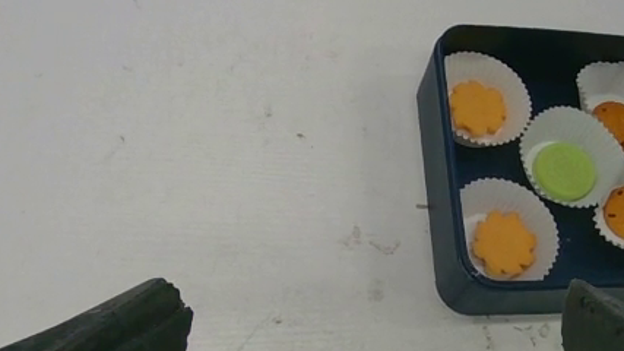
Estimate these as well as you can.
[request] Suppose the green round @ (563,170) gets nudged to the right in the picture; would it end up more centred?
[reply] No
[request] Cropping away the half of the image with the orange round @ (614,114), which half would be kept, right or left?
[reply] Left
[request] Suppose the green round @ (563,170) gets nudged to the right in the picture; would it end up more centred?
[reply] No
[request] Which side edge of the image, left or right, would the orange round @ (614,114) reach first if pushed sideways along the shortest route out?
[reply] Right
